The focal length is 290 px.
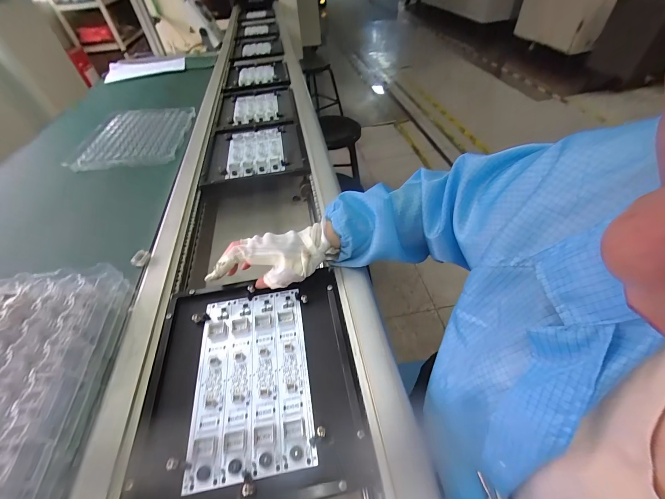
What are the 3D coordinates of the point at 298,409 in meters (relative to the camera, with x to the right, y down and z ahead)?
(-0.037, 0.172, 0.314)

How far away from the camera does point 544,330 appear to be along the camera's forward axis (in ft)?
0.668

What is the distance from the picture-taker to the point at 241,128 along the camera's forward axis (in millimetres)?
764

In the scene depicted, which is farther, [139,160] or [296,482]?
[139,160]

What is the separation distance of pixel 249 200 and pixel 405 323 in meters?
0.828

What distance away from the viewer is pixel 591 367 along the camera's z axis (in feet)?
0.586

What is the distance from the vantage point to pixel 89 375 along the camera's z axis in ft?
1.070

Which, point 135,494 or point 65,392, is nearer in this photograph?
point 135,494

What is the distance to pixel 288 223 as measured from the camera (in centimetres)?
69.2

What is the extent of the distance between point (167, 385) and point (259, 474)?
0.153m

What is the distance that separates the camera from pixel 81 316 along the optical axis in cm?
34.5

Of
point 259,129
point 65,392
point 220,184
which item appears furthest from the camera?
point 259,129

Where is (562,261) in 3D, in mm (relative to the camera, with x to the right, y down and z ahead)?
(162, 8, 205)

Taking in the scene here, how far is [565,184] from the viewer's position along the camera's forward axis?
22.0 centimetres

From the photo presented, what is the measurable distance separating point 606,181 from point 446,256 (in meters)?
0.217

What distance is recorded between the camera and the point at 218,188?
61.1 centimetres

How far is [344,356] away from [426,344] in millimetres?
914

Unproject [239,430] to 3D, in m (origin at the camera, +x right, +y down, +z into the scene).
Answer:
(-0.097, 0.188, 0.302)

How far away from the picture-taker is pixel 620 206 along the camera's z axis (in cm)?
18.8

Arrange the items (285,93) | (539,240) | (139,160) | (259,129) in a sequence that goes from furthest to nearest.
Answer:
1. (285,93)
2. (259,129)
3. (139,160)
4. (539,240)

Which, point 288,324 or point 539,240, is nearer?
point 539,240

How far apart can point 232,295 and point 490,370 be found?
328mm

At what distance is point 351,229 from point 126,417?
342 millimetres
